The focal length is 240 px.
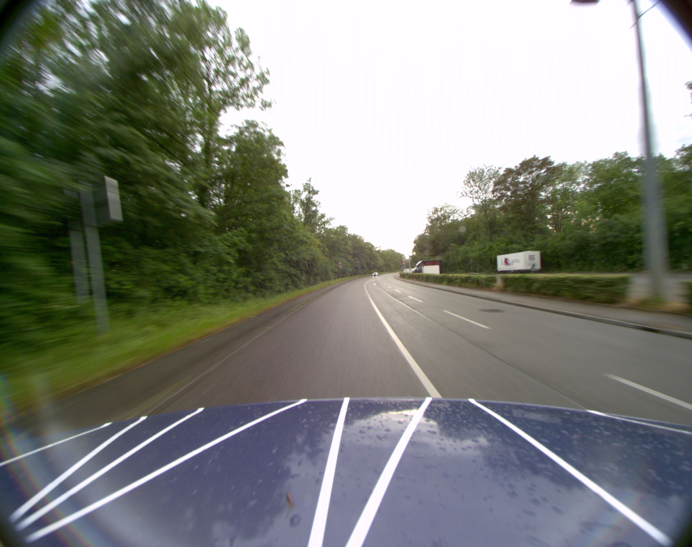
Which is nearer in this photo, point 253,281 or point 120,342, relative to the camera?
point 120,342

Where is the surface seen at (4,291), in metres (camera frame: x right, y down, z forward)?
(-6.10, 0.27, 4.32)

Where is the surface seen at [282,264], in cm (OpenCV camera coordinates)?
(-535, -99, 2017)

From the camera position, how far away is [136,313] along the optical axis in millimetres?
7282

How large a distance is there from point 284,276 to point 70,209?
1479 cm

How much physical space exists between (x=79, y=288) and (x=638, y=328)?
14204mm

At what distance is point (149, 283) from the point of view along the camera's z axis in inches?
330

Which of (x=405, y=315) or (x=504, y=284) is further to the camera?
(x=504, y=284)

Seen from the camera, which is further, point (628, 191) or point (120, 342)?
point (628, 191)

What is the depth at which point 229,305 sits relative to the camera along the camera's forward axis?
11.9 metres

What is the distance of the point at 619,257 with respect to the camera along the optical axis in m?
23.3

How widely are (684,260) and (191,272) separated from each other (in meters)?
33.4

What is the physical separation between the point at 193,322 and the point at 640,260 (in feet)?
112

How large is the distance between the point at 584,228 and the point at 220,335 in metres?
35.9

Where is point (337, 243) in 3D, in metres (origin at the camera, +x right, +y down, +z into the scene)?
(-2.48, -7.93, 58.47)

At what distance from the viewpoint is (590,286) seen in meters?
8.35

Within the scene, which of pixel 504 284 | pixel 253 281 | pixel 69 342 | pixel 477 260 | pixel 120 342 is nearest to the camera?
pixel 69 342

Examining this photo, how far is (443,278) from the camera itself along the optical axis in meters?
22.8

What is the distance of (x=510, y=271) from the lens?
35.5 metres

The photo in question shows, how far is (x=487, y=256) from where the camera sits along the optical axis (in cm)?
4027

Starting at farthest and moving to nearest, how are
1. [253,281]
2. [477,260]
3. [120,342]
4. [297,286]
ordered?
[477,260] → [297,286] → [253,281] → [120,342]

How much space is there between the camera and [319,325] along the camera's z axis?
26.1ft

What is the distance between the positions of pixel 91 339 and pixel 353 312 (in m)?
7.90
